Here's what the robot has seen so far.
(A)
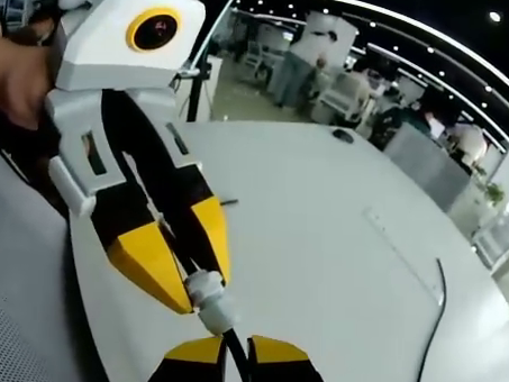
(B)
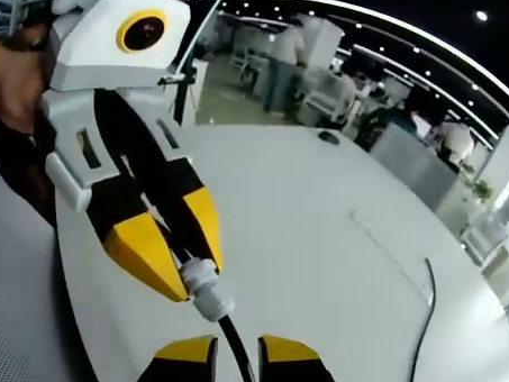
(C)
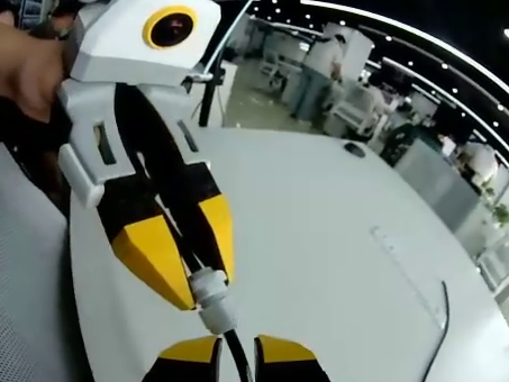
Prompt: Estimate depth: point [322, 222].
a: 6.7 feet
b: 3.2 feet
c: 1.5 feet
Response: c

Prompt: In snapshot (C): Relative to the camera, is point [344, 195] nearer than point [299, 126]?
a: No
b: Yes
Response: b

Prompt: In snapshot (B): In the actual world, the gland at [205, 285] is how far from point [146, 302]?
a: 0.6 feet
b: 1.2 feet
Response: a

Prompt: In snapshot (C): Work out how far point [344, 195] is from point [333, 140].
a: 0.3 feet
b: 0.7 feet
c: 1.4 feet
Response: c

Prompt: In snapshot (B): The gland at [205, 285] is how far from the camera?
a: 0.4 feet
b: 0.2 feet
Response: a

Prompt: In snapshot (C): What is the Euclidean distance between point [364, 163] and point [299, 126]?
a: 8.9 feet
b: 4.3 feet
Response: a

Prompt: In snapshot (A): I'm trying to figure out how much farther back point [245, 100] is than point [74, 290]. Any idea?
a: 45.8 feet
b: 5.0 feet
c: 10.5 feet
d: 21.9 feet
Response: c

